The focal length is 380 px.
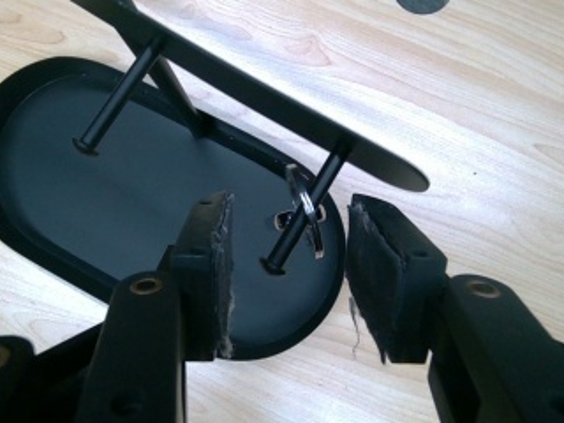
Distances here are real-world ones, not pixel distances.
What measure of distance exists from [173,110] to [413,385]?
0.280 metres

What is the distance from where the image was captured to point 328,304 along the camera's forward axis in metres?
0.284

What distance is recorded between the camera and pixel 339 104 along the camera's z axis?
1.012 ft

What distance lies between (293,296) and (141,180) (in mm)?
150

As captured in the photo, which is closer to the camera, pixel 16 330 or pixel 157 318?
pixel 157 318

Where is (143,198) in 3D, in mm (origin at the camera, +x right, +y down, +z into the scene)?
(-110, -10, 297)

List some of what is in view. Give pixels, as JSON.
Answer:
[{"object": "small metal ring", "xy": [307, 212]}]

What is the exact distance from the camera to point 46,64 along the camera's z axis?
0.277m

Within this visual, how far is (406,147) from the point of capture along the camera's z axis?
307mm

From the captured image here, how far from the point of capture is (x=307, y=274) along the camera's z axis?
0.297m

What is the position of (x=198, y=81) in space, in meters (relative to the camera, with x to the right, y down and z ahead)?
(-0.069, -0.106, 0.308)

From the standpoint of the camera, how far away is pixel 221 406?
290 millimetres

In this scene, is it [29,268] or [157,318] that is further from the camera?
[29,268]

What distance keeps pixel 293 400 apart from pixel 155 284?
0.850 feet

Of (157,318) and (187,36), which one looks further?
(187,36)

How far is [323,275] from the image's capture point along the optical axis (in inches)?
11.69

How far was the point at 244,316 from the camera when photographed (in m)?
0.294

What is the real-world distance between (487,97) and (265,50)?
0.180 metres
